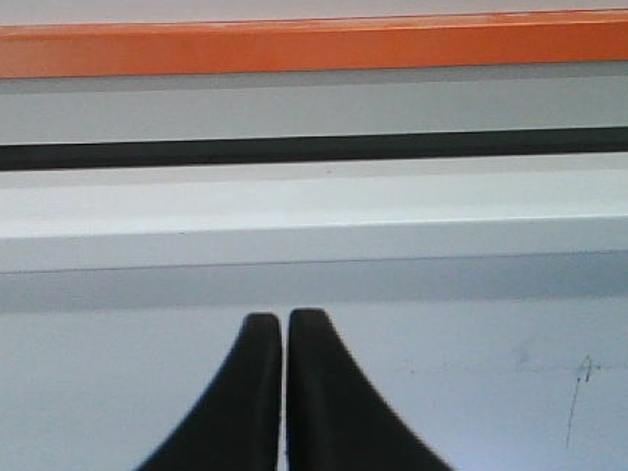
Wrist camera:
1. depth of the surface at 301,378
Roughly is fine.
97 millimeters
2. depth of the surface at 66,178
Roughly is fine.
361 millimeters
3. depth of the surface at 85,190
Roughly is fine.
352 millimeters
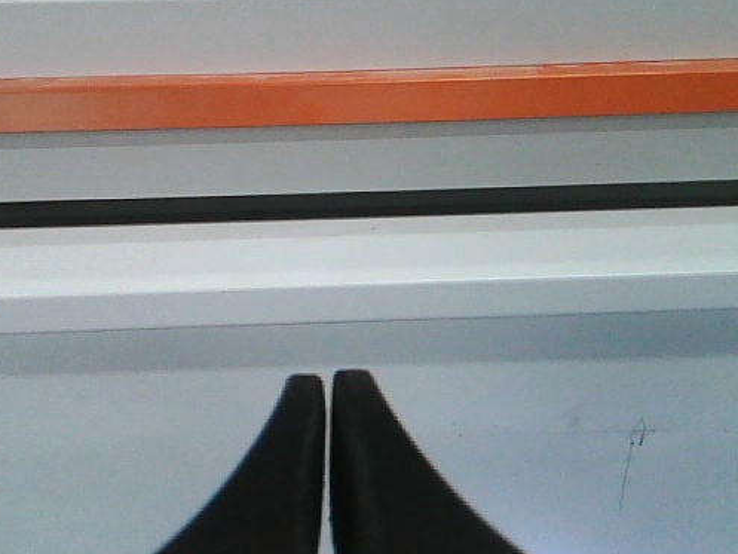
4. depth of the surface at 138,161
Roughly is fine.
357 millimeters
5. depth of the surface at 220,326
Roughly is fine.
341 millimeters
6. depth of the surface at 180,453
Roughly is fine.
373 millimeters
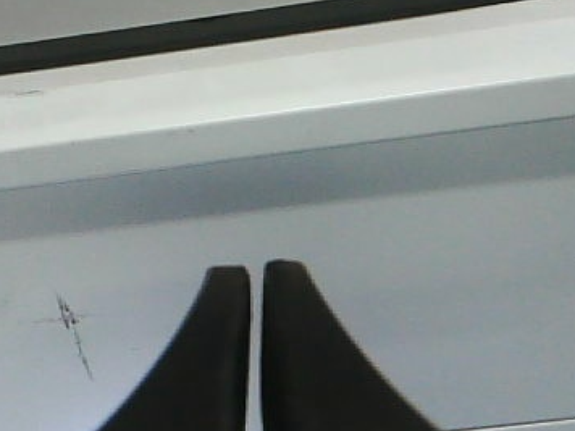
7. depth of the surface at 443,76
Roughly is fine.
327 millimeters
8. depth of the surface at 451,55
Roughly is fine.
339 millimeters
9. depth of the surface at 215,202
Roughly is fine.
352 millimeters
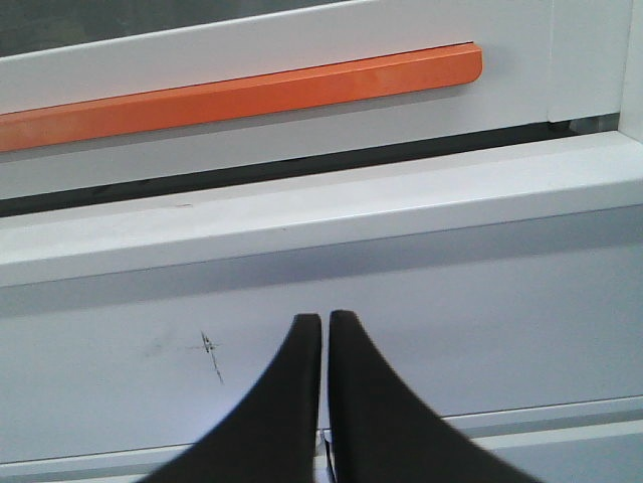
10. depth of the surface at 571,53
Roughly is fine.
345 millimeters
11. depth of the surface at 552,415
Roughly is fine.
399 millimeters
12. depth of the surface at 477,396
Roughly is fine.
408 millimeters
